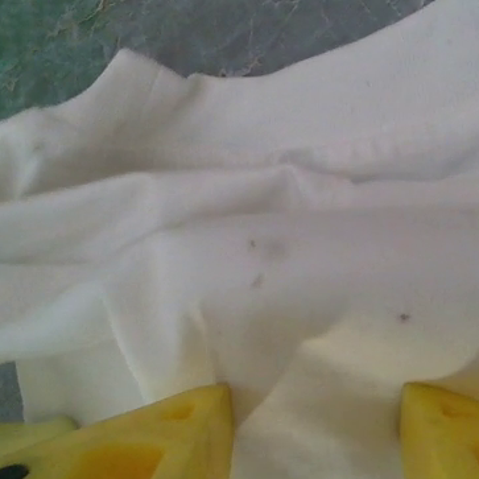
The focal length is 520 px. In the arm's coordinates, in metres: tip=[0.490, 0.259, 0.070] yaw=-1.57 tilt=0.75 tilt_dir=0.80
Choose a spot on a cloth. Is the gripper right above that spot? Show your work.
Cloth: at (474, 199)
Going straight down, the gripper lands at: (332, 400)
Offset right in the image ≈ 0.021 m
Offset up in the image ≈ 0.038 m
Image right, in the arm's axes = (cos(yaw), sin(yaw)) = (cos(-1.57), sin(-1.57)) = (0.001, -1.000)
Image up, in the arm's axes = (-sin(yaw), cos(yaw)) = (1.000, 0.001)
Move = offset right × image right + offset up × image up = 0.021 × (0.001, -1.000) + 0.038 × (1.000, 0.001) = (0.038, -0.021) m
Goal = tip + move = (0.490, 0.259) + (0.038, -0.021) = (0.528, 0.238) m
Length of the move = √(0.038² + (-0.021)²) = 0.043 m
Lined up (within 0.02 m)? 0.043 ≥ 0.02, so no
